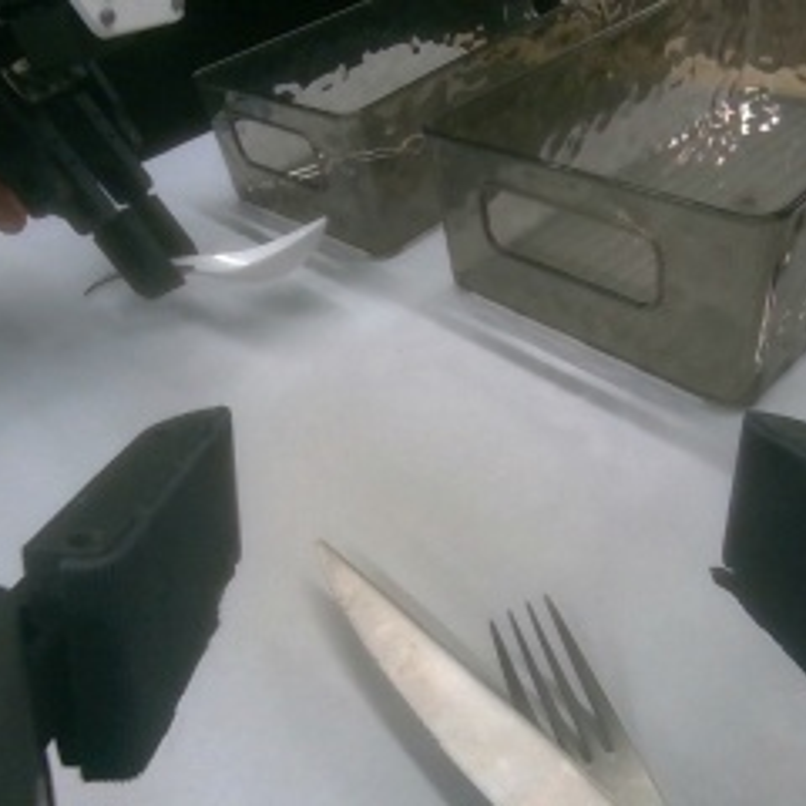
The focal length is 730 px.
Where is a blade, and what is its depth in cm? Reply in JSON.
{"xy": [518, 767], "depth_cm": 17.0}
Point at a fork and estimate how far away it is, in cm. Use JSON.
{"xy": [582, 727], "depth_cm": 18.4}
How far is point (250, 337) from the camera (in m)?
0.344
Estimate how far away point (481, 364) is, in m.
0.299
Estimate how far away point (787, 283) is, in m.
0.227
